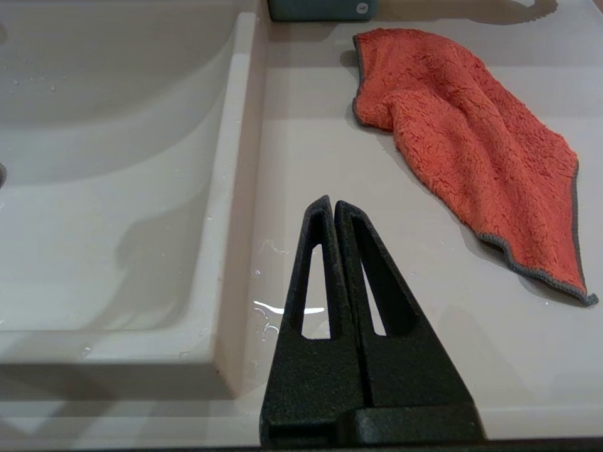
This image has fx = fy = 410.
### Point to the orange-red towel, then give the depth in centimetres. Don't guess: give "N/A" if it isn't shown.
(470, 144), 30.2 cm

